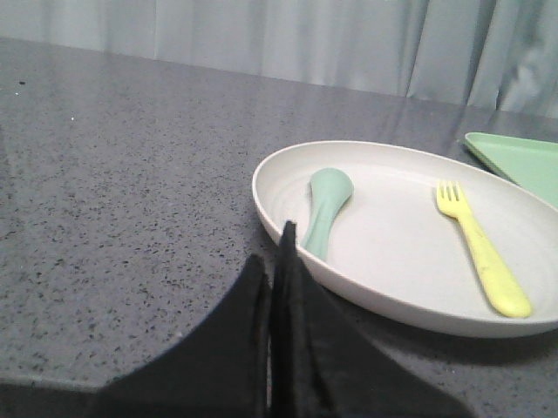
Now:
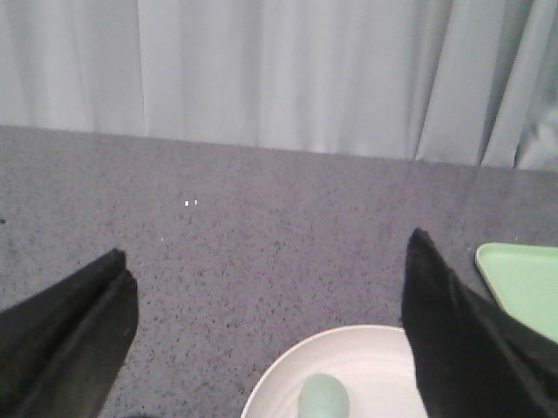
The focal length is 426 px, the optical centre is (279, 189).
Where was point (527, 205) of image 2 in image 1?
[509, 126]
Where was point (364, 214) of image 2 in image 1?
[361, 117]
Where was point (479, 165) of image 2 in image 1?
[465, 105]
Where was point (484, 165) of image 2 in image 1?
[470, 104]
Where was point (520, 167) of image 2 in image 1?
[502, 110]
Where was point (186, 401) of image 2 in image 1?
[204, 182]
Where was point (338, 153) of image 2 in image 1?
[335, 88]
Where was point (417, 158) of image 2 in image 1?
[408, 95]
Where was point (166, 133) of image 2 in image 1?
[174, 60]
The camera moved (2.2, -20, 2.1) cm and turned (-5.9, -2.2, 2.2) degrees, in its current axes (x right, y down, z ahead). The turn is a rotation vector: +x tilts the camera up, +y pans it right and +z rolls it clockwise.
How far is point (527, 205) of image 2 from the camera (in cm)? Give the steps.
In image 1: (509, 126)
Lens distortion: small
With the camera's turn undone = (509, 126) rotated by (5.9, 2.2, -2.2) degrees = (532, 69)
Disparity in y = 69 − 205 = -136 px
Pixels from centre = 69 − 189 = -120 px
Depth = (focal length × move down − pixels from centre × move ahead) / disparity = (426 × (-20) − (-120) × 2.1) / (-136) = (-8520 − (-252)) / (-136) = -8268 / (-136) = 60.8 cm
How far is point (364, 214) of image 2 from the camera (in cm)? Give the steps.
In image 1: (361, 117)
Lens distortion: small
With the camera's turn undone = (361, 117) rotated by (5.9, 2.2, -2.2) degrees = (376, 67)
Disparity in y = 67 − 214 = -147 px
Pixels from centre = 67 − 189 = -122 px
Depth = (focal length × move down − pixels from centre × move ahead) / disparity = (426 × (-20) − (-122) × 2.1) / (-147) = (-8520 − (-256.2)) / (-147) = -8263.8 / (-147) = 56.2 cm
